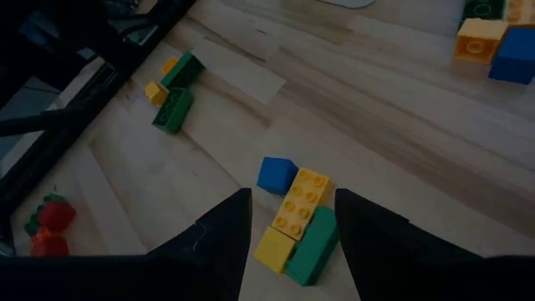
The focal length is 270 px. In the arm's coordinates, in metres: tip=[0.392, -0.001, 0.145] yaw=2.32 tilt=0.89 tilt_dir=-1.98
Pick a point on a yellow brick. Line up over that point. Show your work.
Yellow brick: at (277, 245)
Where the gripper would land: (362, 240)
Error right in the picture ≈ -0.066 m
Error up in the picture ≈ -0.004 m
Picture right, in the arm's axes = (cos(yaw), sin(yaw)) = (cos(2.32), sin(2.32)) = (-0.681, 0.732)
Picture up, in the arm's axes = (-sin(yaw), cos(yaw)) = (-0.732, -0.681)
Move = error right × picture right + error up × picture up = -0.066 × (-0.681, 0.732) + (-0.004) × (-0.732, -0.681) = (0.048, -0.046) m
Target = tip + move = (0.392, -0.001) + (0.048, -0.046) = (0.440, -0.047) m
Length of the move = √(0.048² + (-0.046)²) = 0.066 m
Lined up before moving (within 0.02 m)? 0.066 ≥ 0.02, so no
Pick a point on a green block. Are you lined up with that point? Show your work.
Green block: at (309, 260)
Where the gripper would land: (362, 240)
Error right in the picture ≈ -0.038 m
Error up in the picture ≈ -0.016 m
Picture right, in the arm's axes = (cos(yaw), sin(yaw)) = (cos(2.32), sin(2.32)) = (-0.681, 0.732)
Picture up, in the arm's axes = (-sin(yaw), cos(yaw)) = (-0.732, -0.681)
Move = error right × picture right + error up × picture up = -0.038 × (-0.681, 0.732) + (-0.016) × (-0.732, -0.681) = (0.038, -0.017) m
Target = tip + move = (0.392, -0.001) + (0.038, -0.017) = (0.430, -0.018) m
Length of the move = √(0.038² + (-0.017)²) = 0.042 m
Lined up (within 0.02 m)? 0.042 ≥ 0.02, so no
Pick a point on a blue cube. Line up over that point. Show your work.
Blue cube: at (279, 170)
Where the gripper would land: (362, 240)
Error right in the picture ≈ -0.064 m
Error up in the picture ≈ 0.066 m
Picture right, in the arm's axes = (cos(yaw), sin(yaw)) = (cos(2.32), sin(2.32)) = (-0.681, 0.732)
Picture up, in the arm's axes = (-sin(yaw), cos(yaw)) = (-0.732, -0.681)
Move = error right × picture right + error up × picture up = -0.064 × (-0.681, 0.732) + 0.066 × (-0.732, -0.681) = (-0.005, -0.092) m
Target = tip + move = (0.392, -0.001) + (-0.005, -0.092) = (0.387, -0.093) m
Length of the move = √((-0.005)² + (-0.092)²) = 0.092 m
Lined up before moving (within 0.02 m)? 0.092 ≥ 0.02, so no
